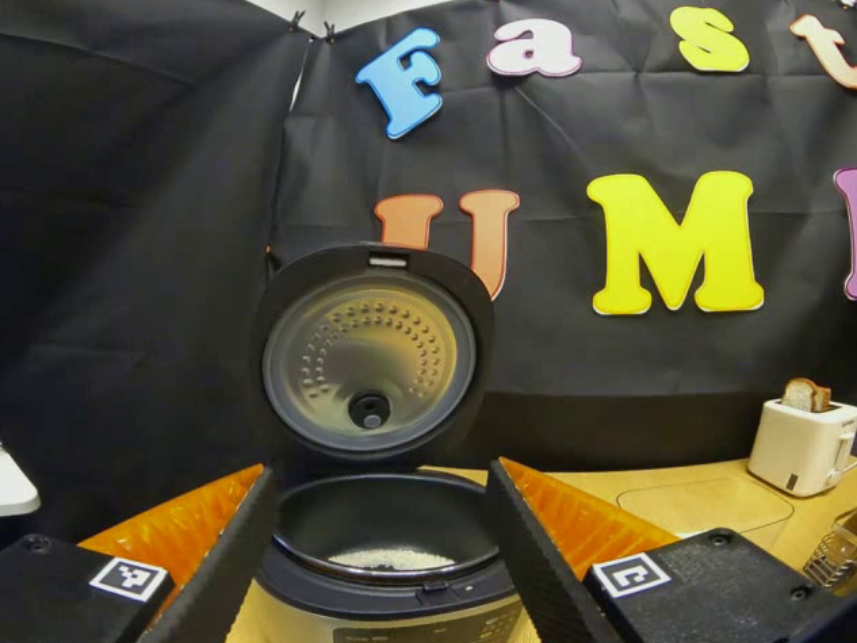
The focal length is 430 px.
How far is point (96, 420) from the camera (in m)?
0.685
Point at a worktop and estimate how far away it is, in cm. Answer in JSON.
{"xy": [703, 501], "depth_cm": 44.4}
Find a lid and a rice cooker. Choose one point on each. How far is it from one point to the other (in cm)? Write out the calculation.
Lid: pixel (371, 355), depth ≈ 35.8 cm
Rice cooker: pixel (391, 596), depth ≈ 17.1 cm
Offset in the image plane ≈ 12.0 cm
Depth offset = 35.8 - 17.1 = 18.7 cm
Distance = sqrt(offset in the image plane^2 + depth offset^2) = sqrt(12.0^2 + 18.7^2) = 22.2 cm
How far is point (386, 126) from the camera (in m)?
0.963
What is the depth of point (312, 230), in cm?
96.2
